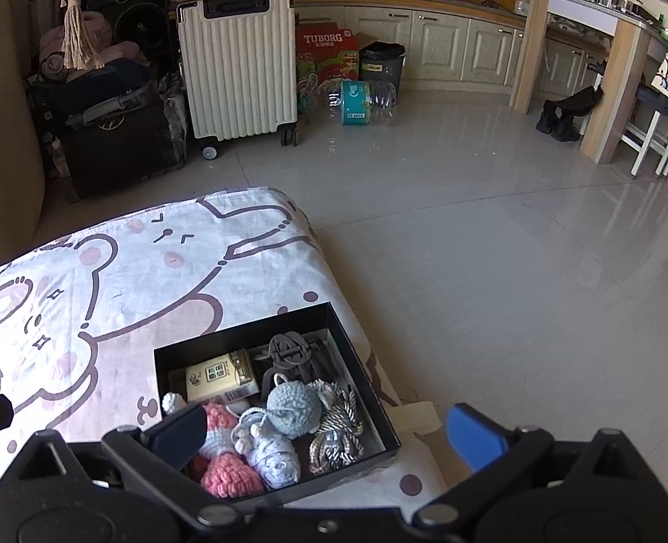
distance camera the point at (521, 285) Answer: The depth is 79.5 cm.
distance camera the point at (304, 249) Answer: The depth is 58.8 cm.
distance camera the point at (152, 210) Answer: The depth is 64.2 cm.
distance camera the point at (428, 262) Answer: The depth is 83.5 cm.
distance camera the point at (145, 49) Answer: The depth is 119.0 cm.
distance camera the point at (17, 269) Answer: The depth is 54.9 cm.
